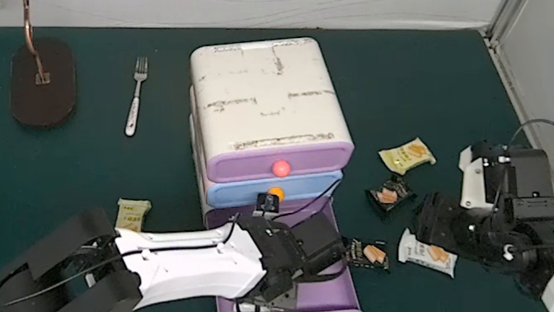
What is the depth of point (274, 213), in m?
0.82
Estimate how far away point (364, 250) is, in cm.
92.3
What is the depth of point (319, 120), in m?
0.84
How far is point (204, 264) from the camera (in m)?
0.56
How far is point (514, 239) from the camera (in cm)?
58.1
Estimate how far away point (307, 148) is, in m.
0.80
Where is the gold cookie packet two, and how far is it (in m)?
(401, 159), 1.029 m
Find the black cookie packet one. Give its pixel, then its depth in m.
(382, 201), 0.980 m
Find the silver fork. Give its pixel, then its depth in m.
(140, 71), 1.171 m
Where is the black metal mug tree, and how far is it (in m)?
(42, 78), 1.132 m
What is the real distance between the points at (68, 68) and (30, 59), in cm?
8.6
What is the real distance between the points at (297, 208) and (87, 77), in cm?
51.3
